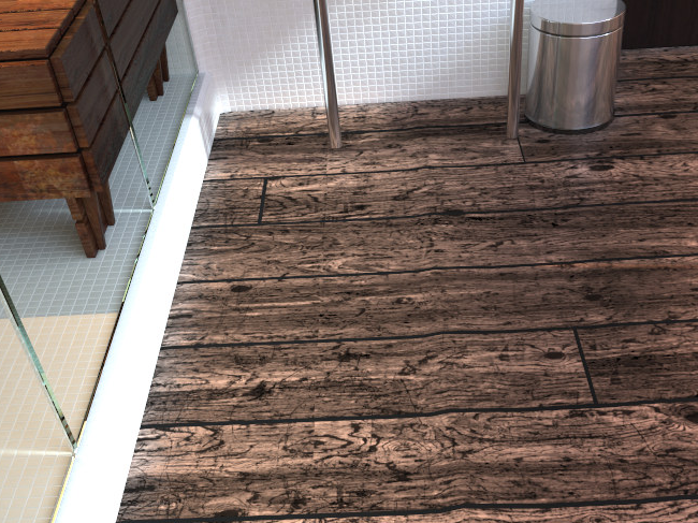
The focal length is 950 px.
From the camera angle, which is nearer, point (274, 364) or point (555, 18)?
point (274, 364)

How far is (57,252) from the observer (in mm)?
1341

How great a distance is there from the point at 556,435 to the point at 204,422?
1.89 feet

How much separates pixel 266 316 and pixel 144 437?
355 millimetres

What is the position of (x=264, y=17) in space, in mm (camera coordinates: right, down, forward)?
(-208, -602, 2399)

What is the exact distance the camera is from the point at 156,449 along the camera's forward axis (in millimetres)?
1538

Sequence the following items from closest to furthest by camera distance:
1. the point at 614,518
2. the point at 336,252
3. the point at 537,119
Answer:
the point at 614,518
the point at 336,252
the point at 537,119

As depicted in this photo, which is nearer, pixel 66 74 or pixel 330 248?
pixel 66 74

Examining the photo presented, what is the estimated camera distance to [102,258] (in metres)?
1.54

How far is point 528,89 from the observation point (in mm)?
2335

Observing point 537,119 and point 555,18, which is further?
point 537,119

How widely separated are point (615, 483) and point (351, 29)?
142 cm

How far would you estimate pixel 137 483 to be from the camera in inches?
58.3

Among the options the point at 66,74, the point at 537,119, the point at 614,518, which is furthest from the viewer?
the point at 537,119

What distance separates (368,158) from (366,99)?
30 centimetres

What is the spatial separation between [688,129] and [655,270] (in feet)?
2.01

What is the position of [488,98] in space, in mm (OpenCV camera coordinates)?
(365, -427, 2516)

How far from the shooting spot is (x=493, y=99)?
2.51m

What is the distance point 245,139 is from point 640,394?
1.26m

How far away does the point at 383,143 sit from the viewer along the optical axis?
7.70 ft

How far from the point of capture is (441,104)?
2.50 metres

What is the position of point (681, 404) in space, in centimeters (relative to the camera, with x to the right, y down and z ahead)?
(54, 23, 153)

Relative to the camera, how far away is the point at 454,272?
1875 millimetres
